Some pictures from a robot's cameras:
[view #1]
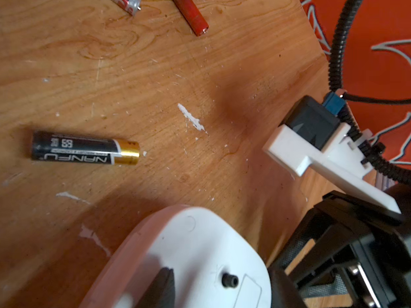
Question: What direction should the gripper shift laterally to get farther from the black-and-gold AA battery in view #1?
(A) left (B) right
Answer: B

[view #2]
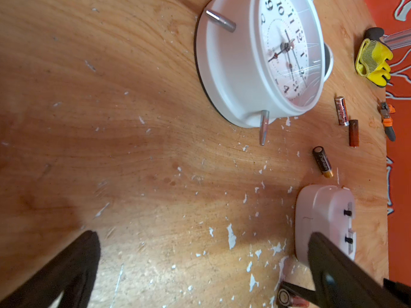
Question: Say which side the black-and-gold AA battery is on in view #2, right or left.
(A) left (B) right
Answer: B

